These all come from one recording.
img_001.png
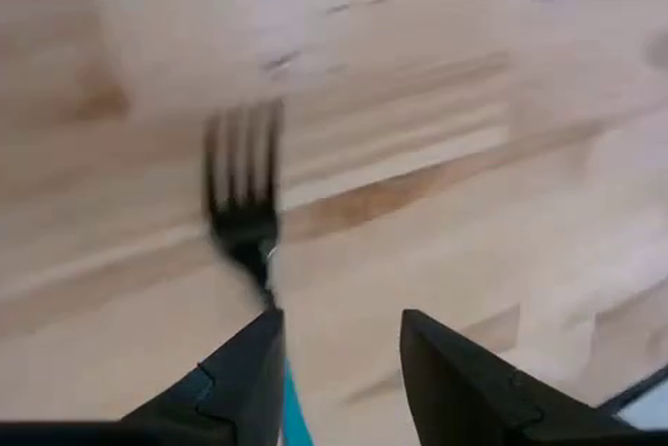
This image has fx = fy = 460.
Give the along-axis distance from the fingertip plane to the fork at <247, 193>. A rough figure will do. Around 3in.
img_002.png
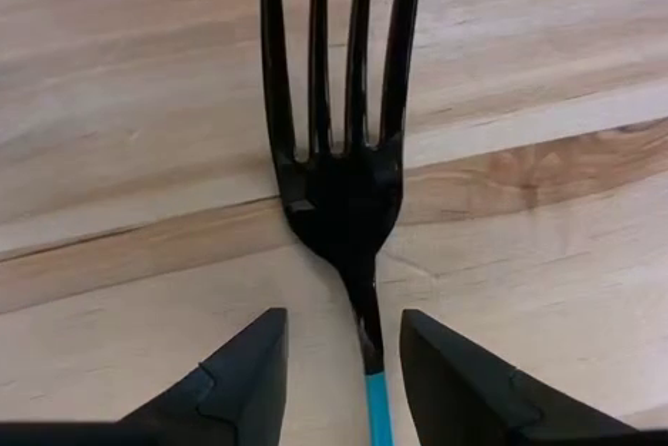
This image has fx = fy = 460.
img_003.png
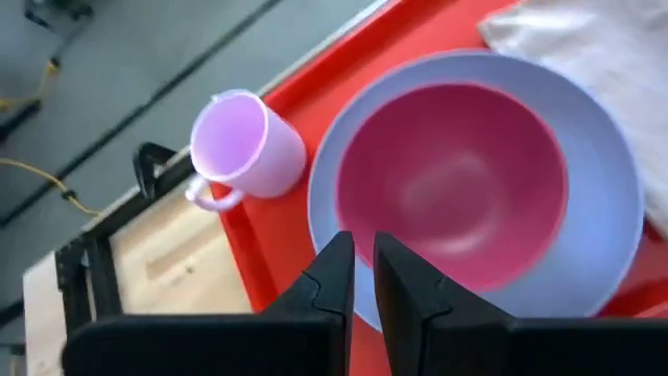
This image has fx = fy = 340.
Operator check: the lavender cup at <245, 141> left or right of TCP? Left.
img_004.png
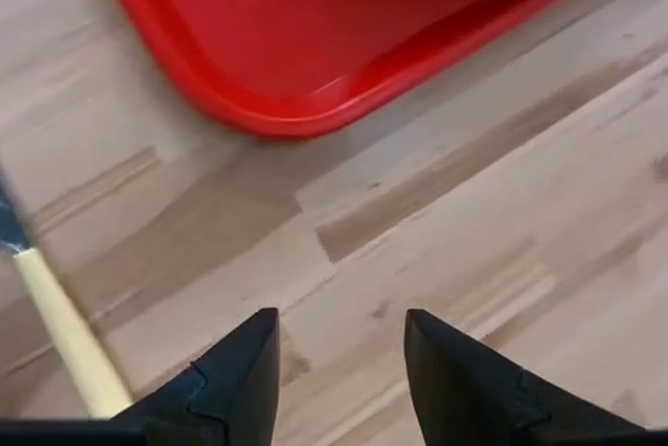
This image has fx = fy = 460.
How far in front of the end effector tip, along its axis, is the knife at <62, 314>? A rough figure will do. Around 4in.
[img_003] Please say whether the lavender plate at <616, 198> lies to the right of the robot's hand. Yes.
